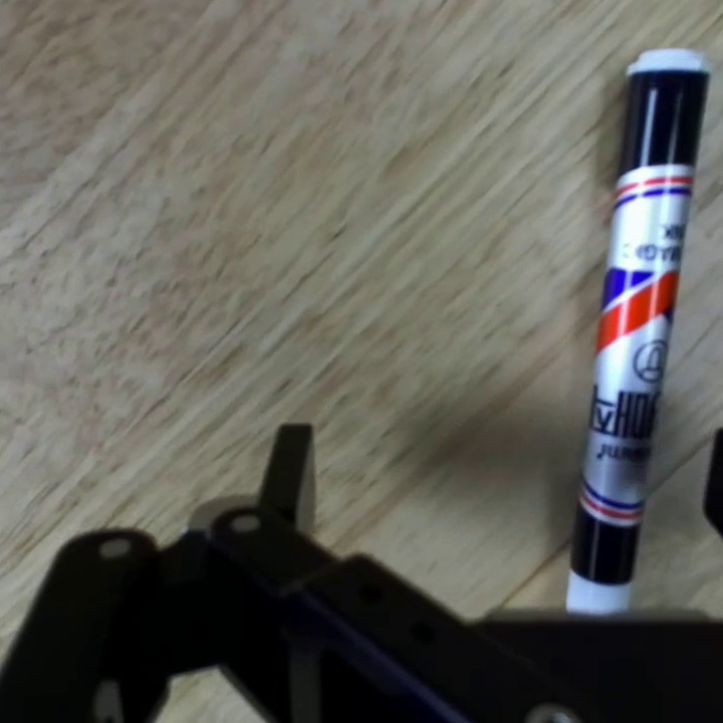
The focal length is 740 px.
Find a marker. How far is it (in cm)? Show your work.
Position in the image: (670, 71)
Edge pixels: (598, 326), (669, 335)
Apparent size = sqrt((669 - 598)^2 + (335 - 326)^2) = 72 px
Real size ≈ 1.5 cm
Depth = focal length * real size / apparent size = 740 * 1.5 / 72 = 15.4 cm
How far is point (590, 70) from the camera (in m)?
0.160
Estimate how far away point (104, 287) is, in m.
0.167
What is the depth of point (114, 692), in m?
0.084
